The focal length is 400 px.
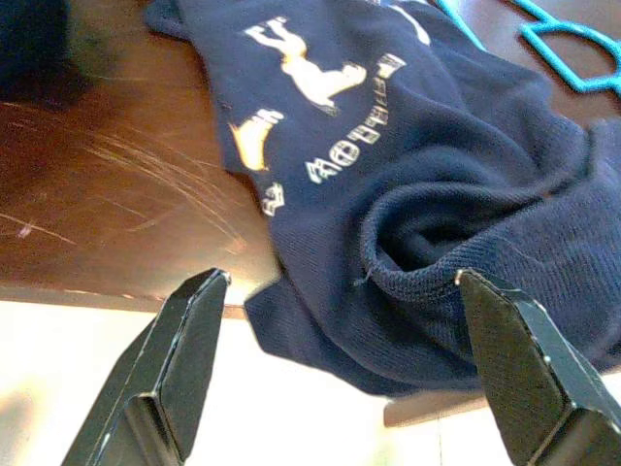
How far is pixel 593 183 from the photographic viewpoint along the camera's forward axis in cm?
12.7

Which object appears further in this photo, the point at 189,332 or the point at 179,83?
the point at 179,83

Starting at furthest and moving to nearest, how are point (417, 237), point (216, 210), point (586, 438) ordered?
point (216, 210) → point (417, 237) → point (586, 438)

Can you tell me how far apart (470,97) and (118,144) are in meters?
0.187

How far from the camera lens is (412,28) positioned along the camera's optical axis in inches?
8.37

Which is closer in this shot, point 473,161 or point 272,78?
point 473,161

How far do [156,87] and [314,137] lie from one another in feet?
0.396

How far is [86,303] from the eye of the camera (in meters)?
0.174

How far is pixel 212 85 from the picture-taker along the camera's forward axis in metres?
0.222

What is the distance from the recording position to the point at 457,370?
0.126m

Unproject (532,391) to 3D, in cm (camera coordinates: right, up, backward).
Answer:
(4.1, -3.0, -7.4)

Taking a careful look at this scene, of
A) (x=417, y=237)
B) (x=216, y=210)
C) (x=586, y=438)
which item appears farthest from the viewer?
(x=216, y=210)

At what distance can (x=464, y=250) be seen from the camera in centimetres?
11.3

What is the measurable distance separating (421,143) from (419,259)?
0.179 feet

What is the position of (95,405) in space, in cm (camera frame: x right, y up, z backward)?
(-3.6, -2.8, -6.4)

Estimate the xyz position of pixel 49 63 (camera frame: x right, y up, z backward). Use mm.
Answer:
(-169, 107, -249)

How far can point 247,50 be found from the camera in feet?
0.738

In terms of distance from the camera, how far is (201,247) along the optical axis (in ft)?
0.605

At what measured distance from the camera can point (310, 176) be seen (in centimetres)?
17.8

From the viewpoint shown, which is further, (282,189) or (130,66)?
(130,66)

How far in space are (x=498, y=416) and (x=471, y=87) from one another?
164mm

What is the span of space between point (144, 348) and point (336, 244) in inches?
3.32

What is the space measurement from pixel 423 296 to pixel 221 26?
206 millimetres
